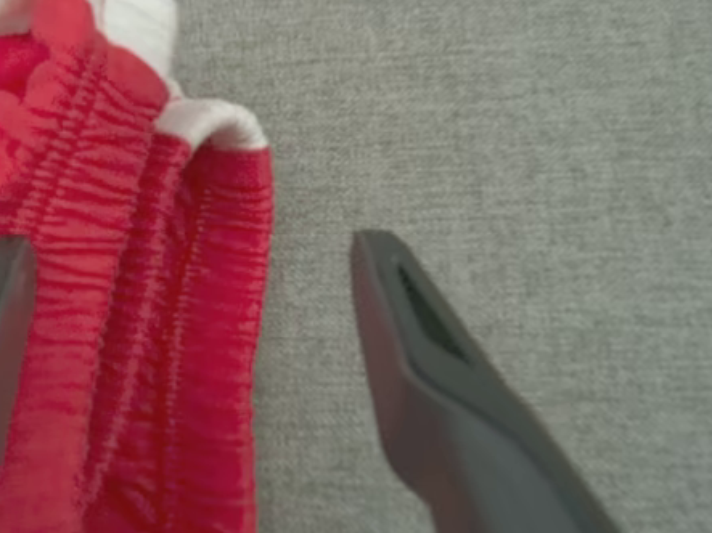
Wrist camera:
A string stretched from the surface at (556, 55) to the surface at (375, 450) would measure 84 mm.
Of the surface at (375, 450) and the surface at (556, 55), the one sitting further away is the surface at (556, 55).
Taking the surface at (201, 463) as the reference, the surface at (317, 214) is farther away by 26 mm.
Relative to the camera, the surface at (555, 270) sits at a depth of 150 mm.
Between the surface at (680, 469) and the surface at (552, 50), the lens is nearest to the surface at (680, 469).
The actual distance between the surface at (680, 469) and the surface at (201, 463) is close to 75 mm.
